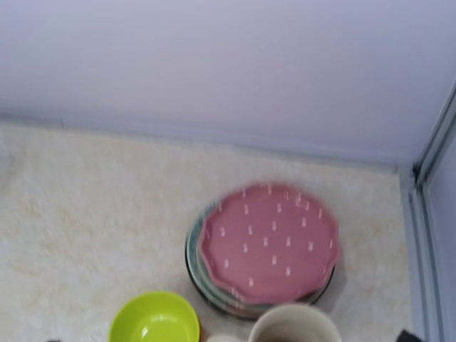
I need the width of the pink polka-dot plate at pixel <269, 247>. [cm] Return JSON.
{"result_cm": 19.2}
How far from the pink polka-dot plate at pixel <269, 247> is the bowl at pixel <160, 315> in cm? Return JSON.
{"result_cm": 17.4}
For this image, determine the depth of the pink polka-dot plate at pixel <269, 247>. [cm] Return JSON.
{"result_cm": 50.1}
